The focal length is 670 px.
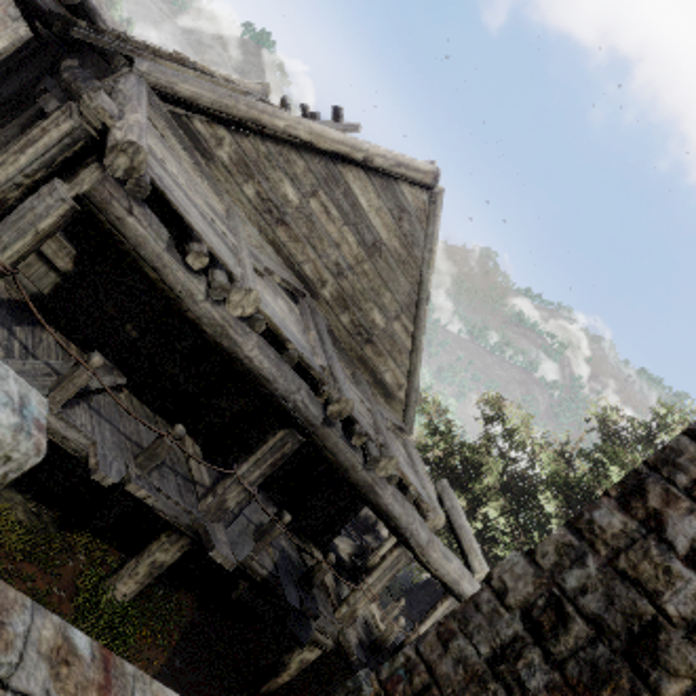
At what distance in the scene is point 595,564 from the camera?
4.31 meters

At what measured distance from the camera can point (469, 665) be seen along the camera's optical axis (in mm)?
4264

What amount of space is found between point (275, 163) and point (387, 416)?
5152 millimetres

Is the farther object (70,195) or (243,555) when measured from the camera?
(243,555)

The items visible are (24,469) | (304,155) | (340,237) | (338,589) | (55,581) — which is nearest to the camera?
(24,469)

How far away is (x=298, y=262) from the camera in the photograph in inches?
446

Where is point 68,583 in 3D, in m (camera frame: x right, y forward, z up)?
(-4.02, 9.37, -3.38)

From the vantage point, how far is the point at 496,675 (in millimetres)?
4130

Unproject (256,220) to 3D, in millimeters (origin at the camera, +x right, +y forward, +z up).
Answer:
(-1475, 10706, 2006)

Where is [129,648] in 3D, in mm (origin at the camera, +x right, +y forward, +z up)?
(-3171, 9461, -4354)

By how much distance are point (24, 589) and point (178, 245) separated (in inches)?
204

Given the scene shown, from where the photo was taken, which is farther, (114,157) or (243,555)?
(243,555)

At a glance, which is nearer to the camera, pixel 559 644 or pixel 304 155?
pixel 559 644

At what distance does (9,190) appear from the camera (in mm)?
8306

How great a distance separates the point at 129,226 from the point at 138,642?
5.75 meters

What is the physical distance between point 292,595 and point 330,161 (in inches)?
274

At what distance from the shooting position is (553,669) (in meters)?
3.99

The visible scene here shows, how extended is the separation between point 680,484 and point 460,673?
6.09 feet

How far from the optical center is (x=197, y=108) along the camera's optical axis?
31.2 ft

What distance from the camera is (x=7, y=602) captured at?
2880mm

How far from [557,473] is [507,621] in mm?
16822

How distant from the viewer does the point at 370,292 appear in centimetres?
1218

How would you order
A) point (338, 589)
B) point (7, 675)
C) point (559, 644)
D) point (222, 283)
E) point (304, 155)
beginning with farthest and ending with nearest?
point (338, 589) > point (304, 155) > point (222, 283) > point (559, 644) > point (7, 675)
